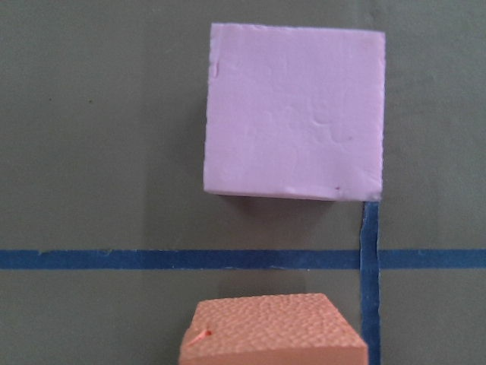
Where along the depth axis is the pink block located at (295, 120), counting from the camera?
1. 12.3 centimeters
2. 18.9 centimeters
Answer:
1
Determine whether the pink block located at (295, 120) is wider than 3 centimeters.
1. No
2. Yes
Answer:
2
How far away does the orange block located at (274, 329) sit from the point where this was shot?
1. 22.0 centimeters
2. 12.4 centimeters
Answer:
2
